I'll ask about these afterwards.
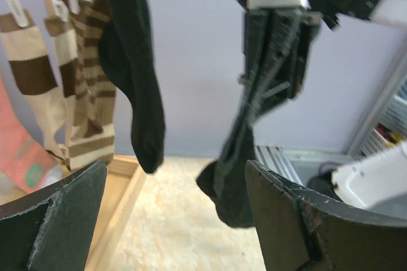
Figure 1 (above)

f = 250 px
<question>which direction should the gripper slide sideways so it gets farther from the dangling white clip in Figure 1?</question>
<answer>Right.</answer>
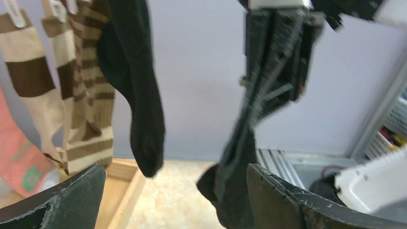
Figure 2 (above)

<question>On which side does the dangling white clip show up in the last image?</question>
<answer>Left.</answer>
